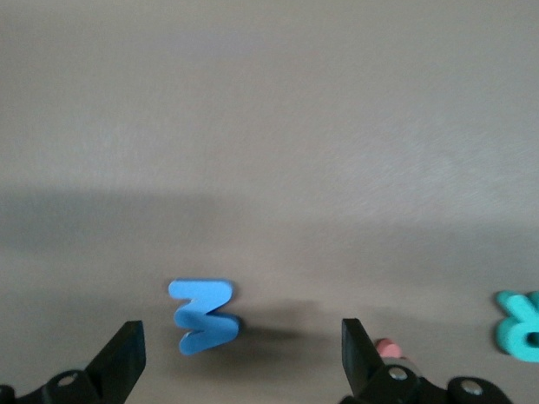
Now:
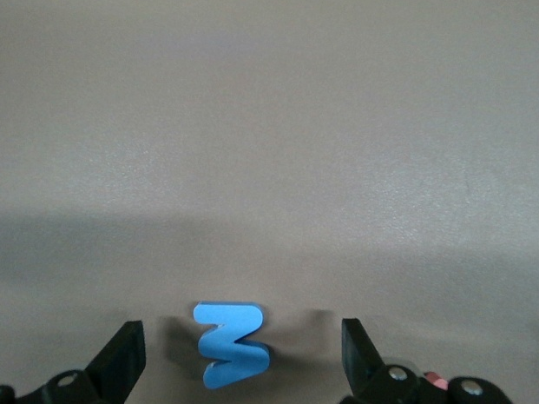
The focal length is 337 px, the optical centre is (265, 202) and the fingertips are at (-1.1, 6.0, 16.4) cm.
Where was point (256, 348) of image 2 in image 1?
[226, 320]
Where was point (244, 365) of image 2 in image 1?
[215, 334]
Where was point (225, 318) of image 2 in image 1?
[197, 293]
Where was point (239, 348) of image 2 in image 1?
[211, 320]
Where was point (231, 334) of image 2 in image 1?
[203, 308]
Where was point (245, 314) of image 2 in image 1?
[215, 290]
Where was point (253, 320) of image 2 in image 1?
[223, 295]
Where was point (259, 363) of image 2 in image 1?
[228, 333]
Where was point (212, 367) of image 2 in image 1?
[187, 336]
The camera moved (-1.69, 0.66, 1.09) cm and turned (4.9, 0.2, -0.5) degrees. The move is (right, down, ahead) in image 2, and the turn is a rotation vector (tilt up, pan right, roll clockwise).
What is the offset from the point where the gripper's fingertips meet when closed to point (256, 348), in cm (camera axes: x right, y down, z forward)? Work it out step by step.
Same point in image 1: (226, 320)
Lens distortion: small
Corrected for the turn = (226, 320) rotated by (-4.9, -0.2, 0.5) degrees = (222, 353)
Shift in x = 222 − 256 = -34 px
Pixels from centre = 222 − 265 = -43 px
Depth = (focal length × move right − pixels from centre × move ahead) / shift = (337 × (-1.69) − (-43) × 1.09) / (-34) = (-569.53 − (-46.87)) / (-34) = -522.66 / (-34) = 15.4 cm
Right of the camera = (x − centre x) × depth / focal length = (256 − 265) × 15.4 / 337 = -0.4 cm
Down from the camera = (y − centre y) × depth / focal length = (348 − 202) × 15.4 / 337 = 6.7 cm
From the fingertips = (right, down, depth) − fingertips = (-0.4, 6.7, 15.4) − (-1.1, 6.0, 16.4) = (0.7, 0.7, -1.0) cm
Is that point where the fingertips would close? yes
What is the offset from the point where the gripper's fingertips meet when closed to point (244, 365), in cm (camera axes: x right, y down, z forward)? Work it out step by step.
Same point in image 1: (215, 334)
Lens distortion: small
Corrected for the turn = (215, 334) rotated by (-4.9, -0.2, 0.5) degrees = (211, 368)
Shift in x = 211 − 244 = -33 px
Pixels from centre = 211 − 265 = -54 px
Depth = (focal length × move right − pixels from centre × move ahead) / shift = (337 × (-1.69) − (-54) × 1.09) / (-33) = (-569.53 − (-58.86)) / (-33) = -510.67 / (-33) = 15.5 cm
Right of the camera = (x − centre x) × depth / focal length = (244 − 265) × 15.5 / 337 = -1.0 cm
Down from the camera = (y − centre y) × depth / focal length = (365 − 202) × 15.5 / 337 = 7.5 cm
From the fingertips = (right, down, depth) − fingertips = (-1.0, 7.5, 15.5) − (-1.1, 6.0, 16.4) = (0.1, 1.5, -0.9) cm
Is that point where the fingertips would close? maybe
